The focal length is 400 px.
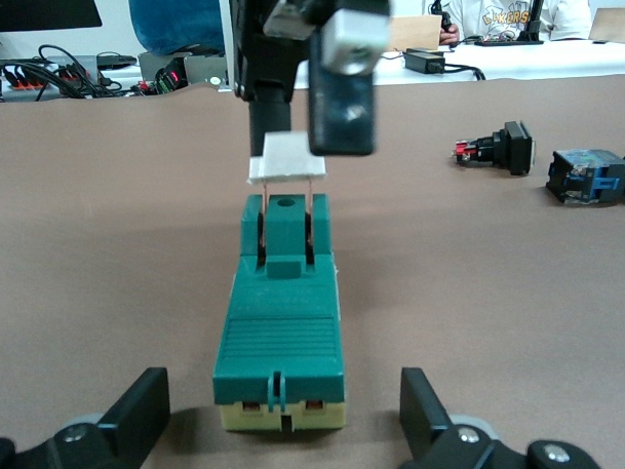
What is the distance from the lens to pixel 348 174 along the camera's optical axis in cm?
34.8

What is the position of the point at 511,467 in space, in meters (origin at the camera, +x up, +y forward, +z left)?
(-0.059, 0.098, -0.050)

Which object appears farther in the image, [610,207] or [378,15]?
[610,207]

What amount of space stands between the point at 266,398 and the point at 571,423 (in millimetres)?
109

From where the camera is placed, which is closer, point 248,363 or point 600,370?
point 248,363

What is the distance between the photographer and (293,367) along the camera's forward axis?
12.9 centimetres

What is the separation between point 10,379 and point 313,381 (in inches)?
5.22

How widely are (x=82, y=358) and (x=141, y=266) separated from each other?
0.072 m

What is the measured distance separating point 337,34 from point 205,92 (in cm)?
62.5

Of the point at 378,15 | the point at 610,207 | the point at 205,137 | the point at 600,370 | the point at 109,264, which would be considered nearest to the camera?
the point at 378,15

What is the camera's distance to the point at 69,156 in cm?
41.1

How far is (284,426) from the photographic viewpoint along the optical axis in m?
0.142

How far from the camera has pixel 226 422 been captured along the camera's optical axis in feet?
0.452

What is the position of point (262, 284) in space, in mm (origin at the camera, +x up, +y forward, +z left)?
(-21, 165, 21)

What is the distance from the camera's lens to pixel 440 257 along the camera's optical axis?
0.769ft

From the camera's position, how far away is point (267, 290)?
0.162 m

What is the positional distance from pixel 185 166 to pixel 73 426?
29.7cm

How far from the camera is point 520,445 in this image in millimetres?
133

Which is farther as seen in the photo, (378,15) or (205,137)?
(205,137)

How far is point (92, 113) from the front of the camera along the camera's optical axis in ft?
1.898

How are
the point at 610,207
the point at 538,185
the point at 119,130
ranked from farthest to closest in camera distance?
the point at 119,130
the point at 538,185
the point at 610,207

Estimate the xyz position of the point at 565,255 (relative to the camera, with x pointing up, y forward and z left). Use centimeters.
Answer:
(-1.2, 23.3, -14.9)

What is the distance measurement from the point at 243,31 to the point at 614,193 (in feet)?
0.898
